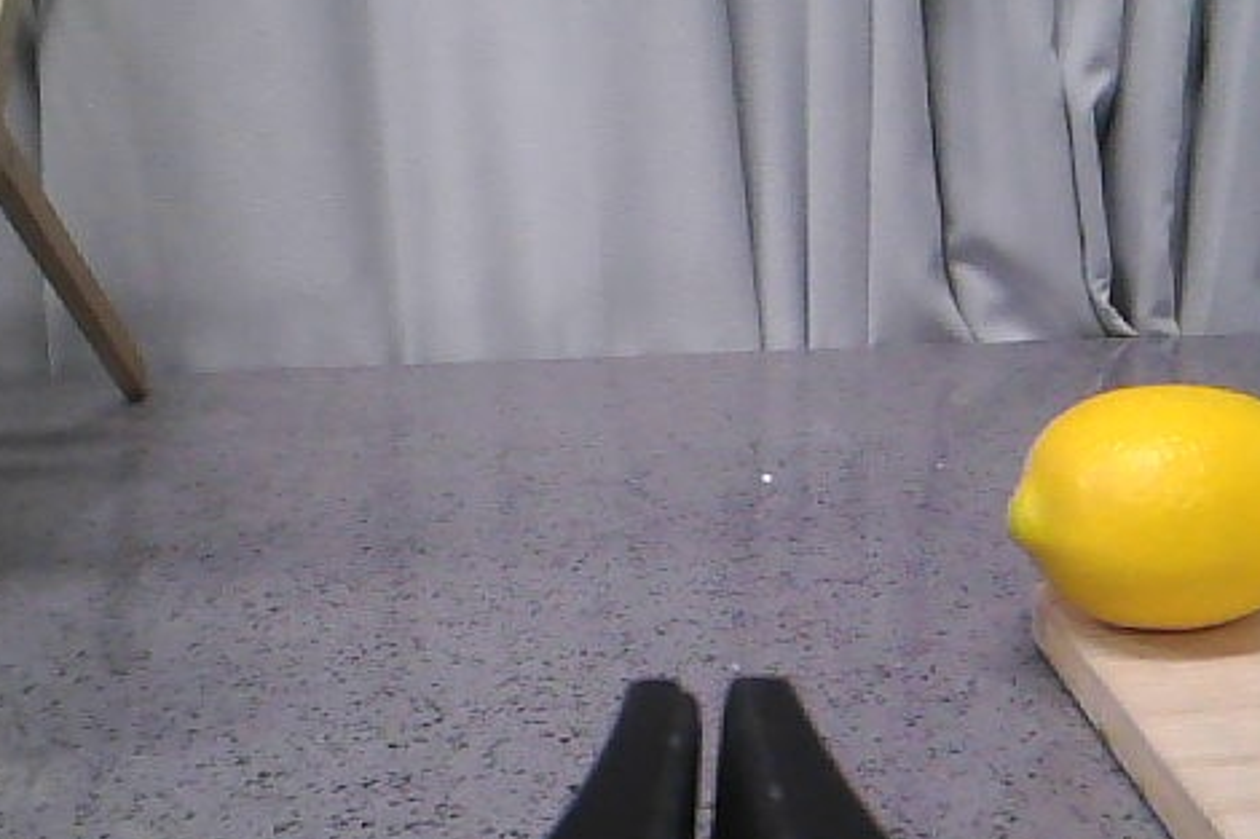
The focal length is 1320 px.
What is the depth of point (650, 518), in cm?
49.3
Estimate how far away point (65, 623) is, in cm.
42.1
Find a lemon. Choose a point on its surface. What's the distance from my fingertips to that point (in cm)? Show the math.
Where the fingertips would meet: at (707, 771), depth ≈ 11.6 cm
Lemon: at (1172, 505), depth ≈ 32.6 cm
Ahead = object depth - fingertip depth = 32.6 - 11.6 = 21.0 cm
Right of the fingertips ≈ 11.4 cm
Down from the fingertips ≈ -0.6 cm
Total distance = √(ahead² + right² + down²) = √(21.0² + 11.4² + (-0.6)²) = 23.9 cm
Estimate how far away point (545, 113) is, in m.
0.68
